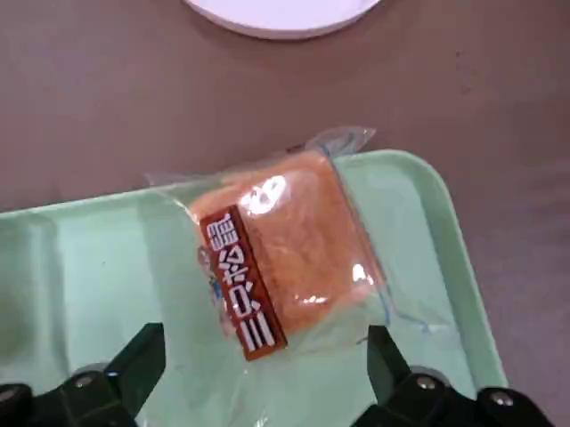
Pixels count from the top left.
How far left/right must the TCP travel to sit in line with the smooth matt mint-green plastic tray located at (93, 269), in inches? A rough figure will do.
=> Left: 4 in
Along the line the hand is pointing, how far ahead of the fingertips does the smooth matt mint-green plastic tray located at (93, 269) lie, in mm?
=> 33 mm
